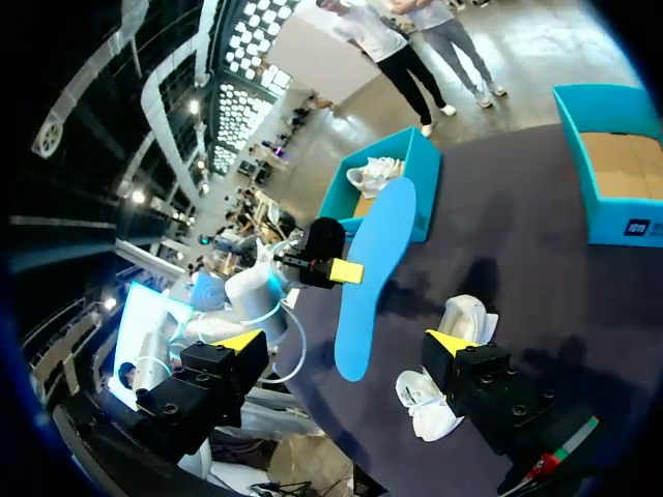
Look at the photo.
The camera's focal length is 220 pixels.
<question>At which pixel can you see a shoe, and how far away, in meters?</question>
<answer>(434,418), 0.28 meters</answer>
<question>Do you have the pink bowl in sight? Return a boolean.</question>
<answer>False</answer>
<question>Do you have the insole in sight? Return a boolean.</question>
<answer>True</answer>
